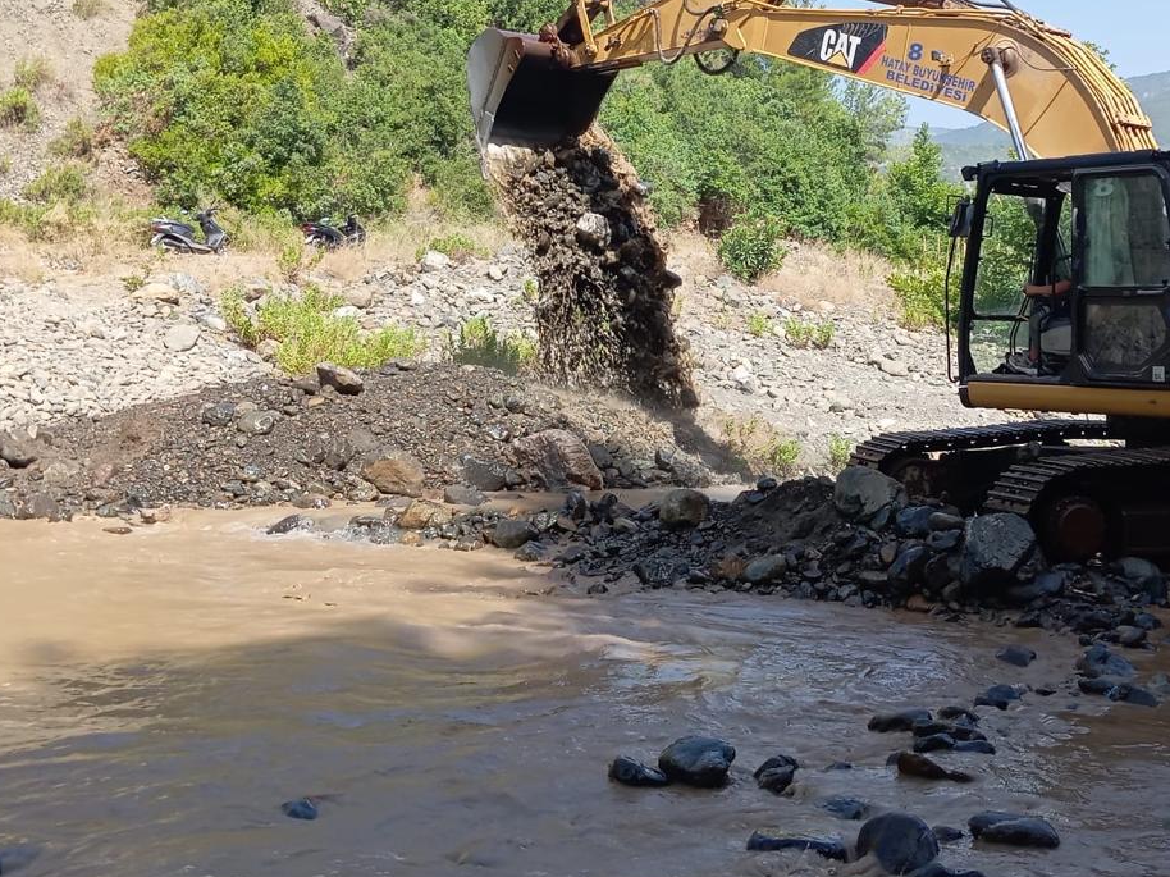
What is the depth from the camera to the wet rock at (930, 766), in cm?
503.9
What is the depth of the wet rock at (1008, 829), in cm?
438.3
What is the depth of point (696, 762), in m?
4.867
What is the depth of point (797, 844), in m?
4.258
